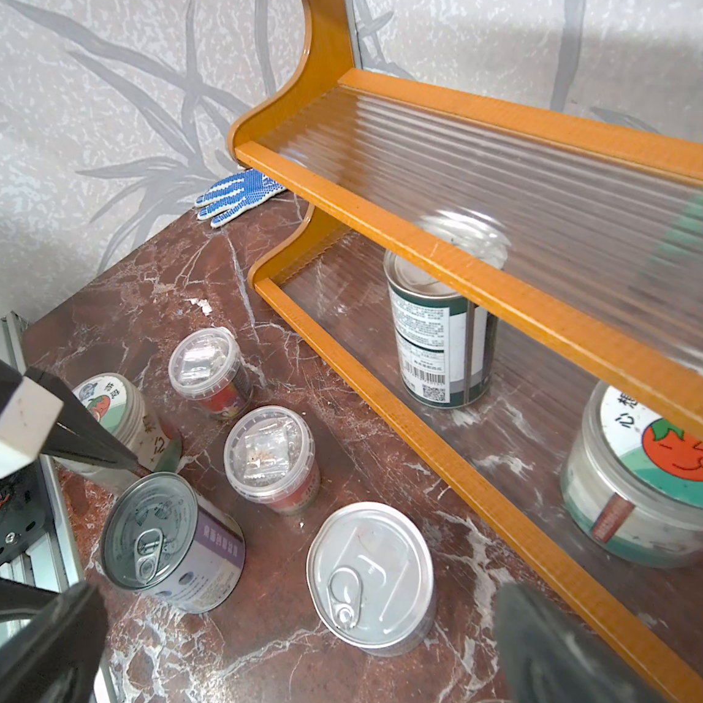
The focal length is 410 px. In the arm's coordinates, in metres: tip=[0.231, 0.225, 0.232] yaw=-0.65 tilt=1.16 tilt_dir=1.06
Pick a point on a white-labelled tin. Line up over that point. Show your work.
White-labelled tin: pixel (174, 546)
Spot straight below the gripper: (405, 676)
Gap right in the picture ≈ -0.134 m
Gap up in the picture ≈ 0.062 m
Picture right, in the arm's axes = (cos(yaw), sin(yaw)) = (cos(-0.65), sin(-0.65)) = (0.796, -0.605)
Picture up, in the arm's axes = (-sin(yaw), cos(yaw)) = (0.605, 0.796)
Move = gap right × picture right + gap up × picture up = -0.134 × (0.796, -0.605) + 0.062 × (0.605, 0.796) = (-0.069, 0.130) m
New position = tip + move = (0.231, 0.225) + (-0.069, 0.130) = (0.162, 0.355) m
Distance to move = √((-0.069)² + 0.130²) = 0.147 m
Already lined up (within 0.02 m)? 0.147 ≥ 0.02, so no
